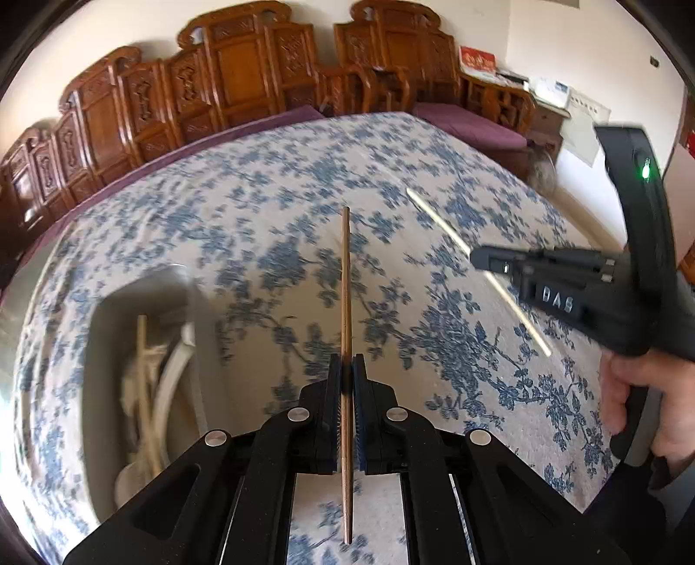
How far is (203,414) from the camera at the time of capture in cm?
12.0

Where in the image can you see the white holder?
(104, 348)

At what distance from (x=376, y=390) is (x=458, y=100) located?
5.405 feet

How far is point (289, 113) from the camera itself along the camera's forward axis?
0.96 meters

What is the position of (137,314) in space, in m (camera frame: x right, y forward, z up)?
(-0.204, 0.202, -0.018)

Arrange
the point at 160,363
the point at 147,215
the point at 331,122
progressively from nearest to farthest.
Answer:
the point at 160,363, the point at 147,215, the point at 331,122

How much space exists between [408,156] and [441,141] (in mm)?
137

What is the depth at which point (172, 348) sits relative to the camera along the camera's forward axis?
0.595 feet

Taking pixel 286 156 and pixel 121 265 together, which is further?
pixel 286 156

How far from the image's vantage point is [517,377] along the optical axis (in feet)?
0.59

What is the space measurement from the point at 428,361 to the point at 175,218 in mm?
381

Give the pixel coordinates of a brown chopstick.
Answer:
(345, 278)

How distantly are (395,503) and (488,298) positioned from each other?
0.19 metres

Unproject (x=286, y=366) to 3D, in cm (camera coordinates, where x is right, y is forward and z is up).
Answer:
(-4.6, 19.5, -5.4)

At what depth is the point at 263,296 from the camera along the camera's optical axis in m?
0.23

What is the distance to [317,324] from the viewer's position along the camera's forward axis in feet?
0.71

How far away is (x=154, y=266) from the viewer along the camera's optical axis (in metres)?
0.27

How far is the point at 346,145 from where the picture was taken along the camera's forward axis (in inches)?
17.22

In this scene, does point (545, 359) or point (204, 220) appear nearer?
point (545, 359)
